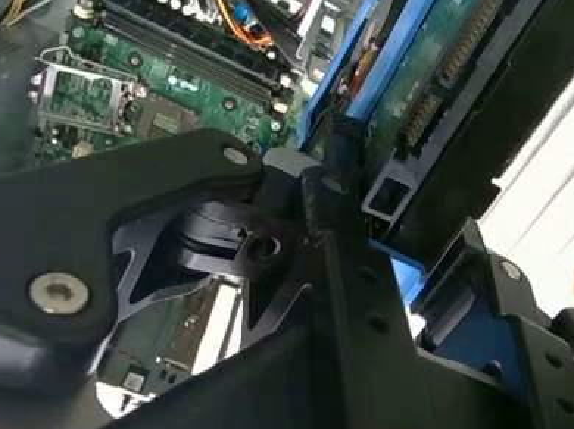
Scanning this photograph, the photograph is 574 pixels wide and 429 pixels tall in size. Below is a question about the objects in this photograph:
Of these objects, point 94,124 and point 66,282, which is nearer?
point 66,282

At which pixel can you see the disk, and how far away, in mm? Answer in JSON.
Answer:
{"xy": [464, 31], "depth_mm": 108}

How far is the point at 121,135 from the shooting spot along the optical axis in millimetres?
476

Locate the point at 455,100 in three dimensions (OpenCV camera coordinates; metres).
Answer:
(0.033, -0.023, 0.112)

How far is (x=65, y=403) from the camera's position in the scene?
6.9cm

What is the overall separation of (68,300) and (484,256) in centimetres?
8.6

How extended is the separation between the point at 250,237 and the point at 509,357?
51 millimetres

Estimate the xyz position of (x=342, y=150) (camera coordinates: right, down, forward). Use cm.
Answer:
(1.3, -1.5, 13.6)

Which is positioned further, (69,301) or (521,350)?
(521,350)

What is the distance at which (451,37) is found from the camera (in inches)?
4.40

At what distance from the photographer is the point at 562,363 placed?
0.291 feet

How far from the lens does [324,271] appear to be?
0.291ft

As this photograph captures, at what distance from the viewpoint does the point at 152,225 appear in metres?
0.09

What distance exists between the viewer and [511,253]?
514 mm

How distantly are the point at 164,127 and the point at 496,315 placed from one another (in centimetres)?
39.9

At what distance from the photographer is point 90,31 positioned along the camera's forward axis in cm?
43.5

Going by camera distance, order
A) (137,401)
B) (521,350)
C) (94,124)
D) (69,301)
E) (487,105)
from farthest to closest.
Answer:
1. (94,124)
2. (137,401)
3. (487,105)
4. (521,350)
5. (69,301)
